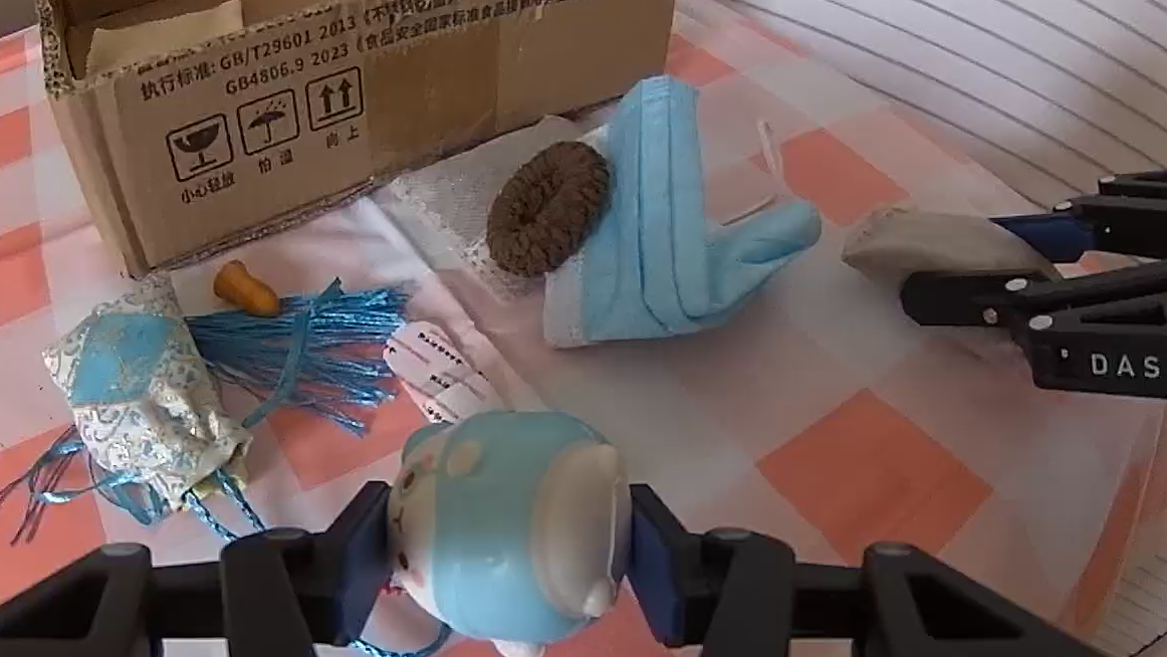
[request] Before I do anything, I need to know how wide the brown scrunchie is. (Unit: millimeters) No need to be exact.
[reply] around 47 millimeters
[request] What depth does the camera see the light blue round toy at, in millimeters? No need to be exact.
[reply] around 122 millimeters
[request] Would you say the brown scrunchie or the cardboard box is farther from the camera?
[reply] the cardboard box
